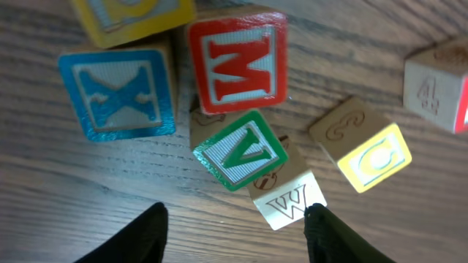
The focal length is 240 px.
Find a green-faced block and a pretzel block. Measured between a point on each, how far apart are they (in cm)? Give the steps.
Green-faced block: at (238, 149), depth ≈ 9.2 cm
Pretzel block: at (358, 136), depth ≈ 10.6 cm
Offset across the image ≈ 5.5 cm
Depth offset = 10.6 − 9.2 = 1.4 cm
Straight-line distance = √(offset across the image² + depth offset²) = √(5.5² + 1.4²) = 5.7 cm
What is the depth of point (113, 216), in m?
0.14
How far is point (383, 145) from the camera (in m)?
0.10
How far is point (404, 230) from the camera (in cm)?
20.7
